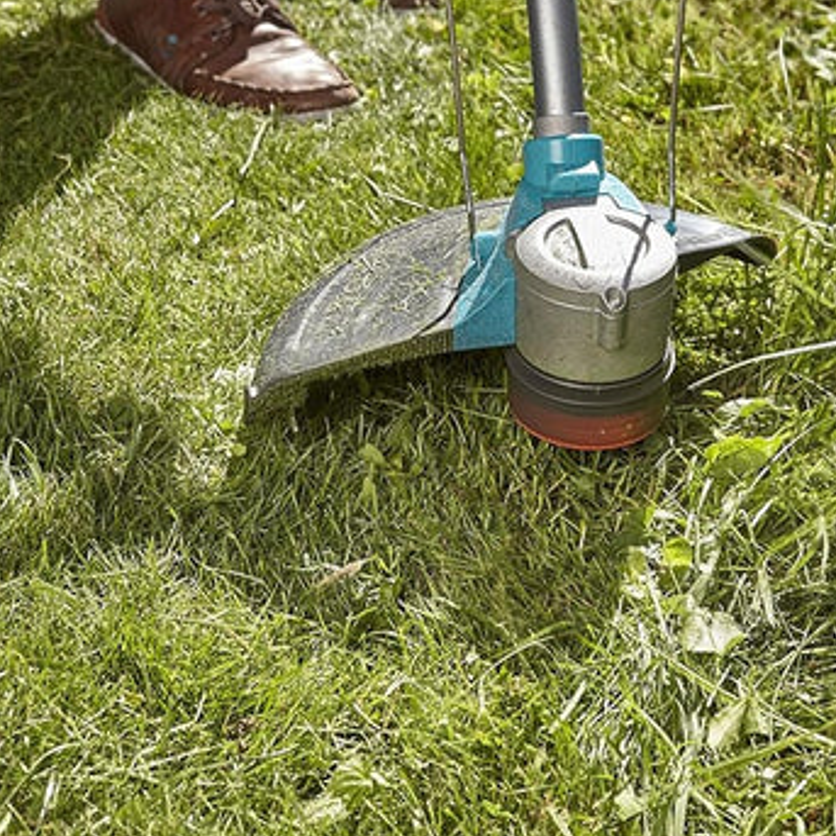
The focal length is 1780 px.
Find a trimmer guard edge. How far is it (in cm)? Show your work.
Position in the image: (415, 298)
Edges: (264, 347), (761, 235)
Size in pixels = √((761 − 264)² + (347 − 235)²) = 509 px
Real size ≈ 32.8 cm
Distance from the camera = focal length × real size / size in pixels = 1780 × 32.8 / 509 = 114.7 cm
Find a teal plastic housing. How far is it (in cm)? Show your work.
Position in the image: (530, 201)
Edges: (452, 347), (595, 135)
Size in pixels = √((595 − 452)² + (347 − 135)²) = 256 px
Real size ≈ 15.5 cm
Distance from the camera = focal length × real size / size in pixels = 1780 × 15.5 / 256 = 107.8 cm
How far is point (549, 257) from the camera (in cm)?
101.6
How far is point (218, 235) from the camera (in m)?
1.350
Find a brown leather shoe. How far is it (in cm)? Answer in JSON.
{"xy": [220, 37], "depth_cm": 150.9}
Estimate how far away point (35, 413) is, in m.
1.172
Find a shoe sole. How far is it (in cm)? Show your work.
Position in the image: (218, 106)
Edges: (96, 32), (347, 110)
Size in pixels = √((347 − 96)² + (110 − 32)²) = 263 px
Real size ≈ 21.9 cm
Distance from the camera = focal length × real size / size in pixels = 1780 × 21.9 / 263 = 148.2 cm
